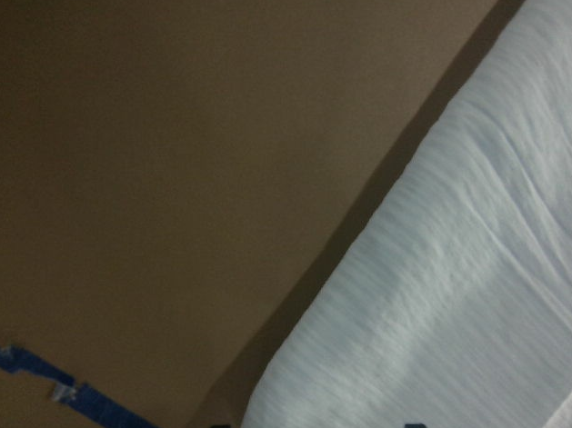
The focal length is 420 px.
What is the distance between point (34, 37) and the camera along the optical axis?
0.14 metres

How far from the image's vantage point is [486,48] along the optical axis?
182 millimetres

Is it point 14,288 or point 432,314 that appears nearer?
point 14,288

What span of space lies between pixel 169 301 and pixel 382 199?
3.71 inches

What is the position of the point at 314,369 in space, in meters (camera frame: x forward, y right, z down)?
(0.171, 0.011, 0.063)

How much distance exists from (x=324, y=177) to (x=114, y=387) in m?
0.11

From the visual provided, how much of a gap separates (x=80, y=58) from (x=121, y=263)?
7.2 cm

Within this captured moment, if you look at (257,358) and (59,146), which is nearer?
(59,146)

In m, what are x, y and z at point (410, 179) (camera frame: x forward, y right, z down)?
(0.173, 0.051, -0.014)

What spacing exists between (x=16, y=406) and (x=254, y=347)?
0.09 meters

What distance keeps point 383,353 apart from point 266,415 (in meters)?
0.05

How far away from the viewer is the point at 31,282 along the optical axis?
0.478 feet

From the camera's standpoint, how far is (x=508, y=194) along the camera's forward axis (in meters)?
0.18

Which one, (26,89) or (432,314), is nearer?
(26,89)

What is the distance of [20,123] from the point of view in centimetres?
14.0

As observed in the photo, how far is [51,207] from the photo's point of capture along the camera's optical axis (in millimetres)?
145

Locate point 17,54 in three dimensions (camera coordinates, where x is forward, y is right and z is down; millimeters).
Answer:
(138, -87, -52)

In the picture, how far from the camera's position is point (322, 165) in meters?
0.17

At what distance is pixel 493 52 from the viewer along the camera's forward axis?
18.1 centimetres

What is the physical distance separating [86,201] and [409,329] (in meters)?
0.14

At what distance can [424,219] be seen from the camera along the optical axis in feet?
0.57
